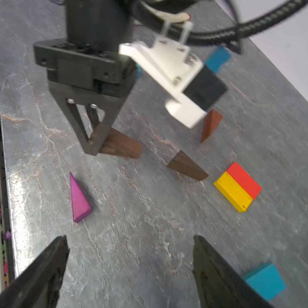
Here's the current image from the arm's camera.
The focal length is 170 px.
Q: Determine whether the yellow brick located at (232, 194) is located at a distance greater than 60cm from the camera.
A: no
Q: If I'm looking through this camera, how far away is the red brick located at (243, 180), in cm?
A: 33.7cm
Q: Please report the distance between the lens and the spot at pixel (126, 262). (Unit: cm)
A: 23.8cm
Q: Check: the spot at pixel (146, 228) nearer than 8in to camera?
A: no
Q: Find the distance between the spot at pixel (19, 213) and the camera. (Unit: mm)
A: 217mm
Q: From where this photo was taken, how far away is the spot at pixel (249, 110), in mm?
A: 449mm
